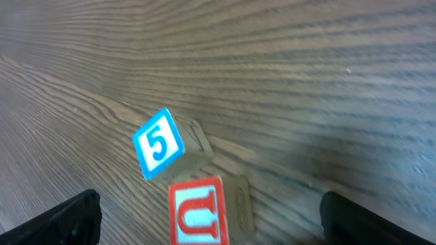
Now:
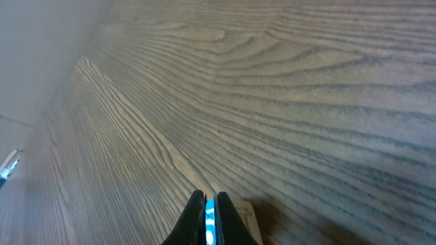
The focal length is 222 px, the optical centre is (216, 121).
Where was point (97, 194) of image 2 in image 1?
[37, 181]
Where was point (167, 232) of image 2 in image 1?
[123, 180]
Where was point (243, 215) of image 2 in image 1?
[190, 125]
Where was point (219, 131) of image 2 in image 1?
[155, 71]
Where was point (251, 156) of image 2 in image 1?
[188, 80]
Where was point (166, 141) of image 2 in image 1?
[105, 99]
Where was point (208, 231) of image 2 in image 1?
moved
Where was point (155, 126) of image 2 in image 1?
[91, 91]
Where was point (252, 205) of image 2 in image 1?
[196, 121]
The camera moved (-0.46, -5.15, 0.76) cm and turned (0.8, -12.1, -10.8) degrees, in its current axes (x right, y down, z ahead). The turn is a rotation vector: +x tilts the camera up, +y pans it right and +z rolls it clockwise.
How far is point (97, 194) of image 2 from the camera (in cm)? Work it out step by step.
Same point in image 1: (37, 181)
Lens distortion: small
Without the rotation = (37, 181) rotated by (-0.8, 12.1, 10.8) degrees = (97, 150)
Disparity in y = 150 − 194 = -44 px
Pixels from centre = 150 − 121 = 29 px
Depth = (focal length × move down − pixels from centre × move ahead) / disparity = (222 × (-5.15) − 29 × 0.76) / (-44) = (-1143.3 − 22.04) / (-44) = -1165.34 / (-44) = 26.5 cm
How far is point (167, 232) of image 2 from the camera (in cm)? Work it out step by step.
Same point in image 1: (123, 180)
Lens distortion: small
Without the rotation = (123, 180) rotated by (-0.8, 12.1, 10.8) degrees = (165, 166)
Disparity in y = 166 − 232 = -66 px
Pixels from centre = 166 − 121 = 45 px
Depth = (focal length × move down − pixels from centre × move ahead) / disparity = (222 × (-5.15) − 45 × 0.76) / (-66) = (-1143.3 − 34.2) / (-66) = -1177.5 / (-66) = 17.8 cm
